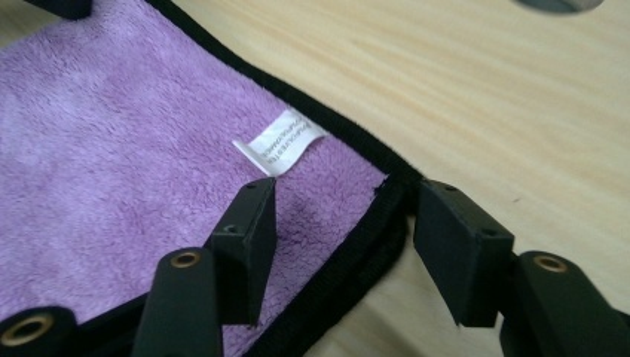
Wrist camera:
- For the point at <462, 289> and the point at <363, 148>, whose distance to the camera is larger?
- The point at <363, 148> is deeper.
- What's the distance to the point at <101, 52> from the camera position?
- Looks like 16.1 cm.
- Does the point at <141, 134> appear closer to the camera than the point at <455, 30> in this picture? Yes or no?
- Yes
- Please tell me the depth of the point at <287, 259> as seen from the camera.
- Roughly 9.6 cm.
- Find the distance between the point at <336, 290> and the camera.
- Around 9.0 cm.
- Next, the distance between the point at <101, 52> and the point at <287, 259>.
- Somewhere around 14.7 cm.
